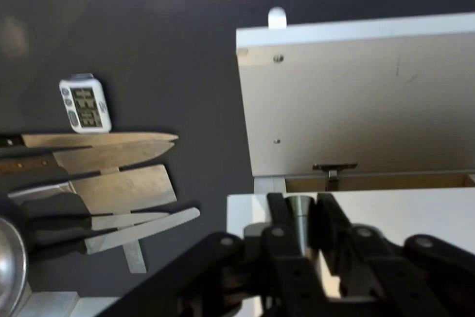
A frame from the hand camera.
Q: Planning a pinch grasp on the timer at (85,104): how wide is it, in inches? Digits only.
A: 2.5
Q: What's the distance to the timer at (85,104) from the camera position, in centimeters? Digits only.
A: 52.9
